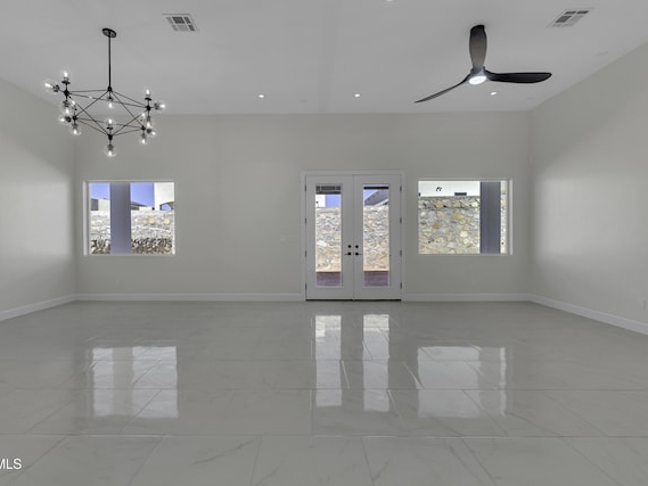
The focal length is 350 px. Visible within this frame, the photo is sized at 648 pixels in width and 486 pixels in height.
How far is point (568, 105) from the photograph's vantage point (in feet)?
19.4

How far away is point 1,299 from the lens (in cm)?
503

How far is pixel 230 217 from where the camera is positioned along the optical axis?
6761 mm

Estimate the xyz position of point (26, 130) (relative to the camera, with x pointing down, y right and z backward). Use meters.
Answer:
(-1.86, -4.91, -5.50)

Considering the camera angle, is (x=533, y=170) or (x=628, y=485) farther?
(x=533, y=170)

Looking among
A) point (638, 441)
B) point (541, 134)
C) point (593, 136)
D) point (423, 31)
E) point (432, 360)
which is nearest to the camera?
point (638, 441)

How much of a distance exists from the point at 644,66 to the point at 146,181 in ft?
26.2

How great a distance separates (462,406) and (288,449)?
4.24 feet

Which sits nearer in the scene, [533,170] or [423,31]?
[423,31]

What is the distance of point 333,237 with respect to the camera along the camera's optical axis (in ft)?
22.7

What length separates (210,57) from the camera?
181 inches

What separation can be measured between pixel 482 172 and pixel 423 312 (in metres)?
3.13

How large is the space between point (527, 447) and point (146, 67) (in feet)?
19.3

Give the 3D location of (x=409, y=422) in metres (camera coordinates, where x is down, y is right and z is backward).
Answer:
(1.15, 0.54, -2.26)

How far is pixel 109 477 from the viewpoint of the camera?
5.45 ft

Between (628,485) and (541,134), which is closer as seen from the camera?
(628,485)

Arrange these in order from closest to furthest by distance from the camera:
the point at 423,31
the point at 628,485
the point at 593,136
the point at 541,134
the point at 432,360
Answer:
the point at 628,485, the point at 432,360, the point at 423,31, the point at 593,136, the point at 541,134

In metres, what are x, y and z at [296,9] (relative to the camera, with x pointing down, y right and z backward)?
(-2.52, -0.30, -3.74)

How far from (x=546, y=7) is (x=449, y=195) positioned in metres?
3.56

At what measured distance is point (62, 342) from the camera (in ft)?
12.9

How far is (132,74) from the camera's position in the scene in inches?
197

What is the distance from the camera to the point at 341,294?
6899 millimetres

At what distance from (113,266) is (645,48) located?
8989 mm
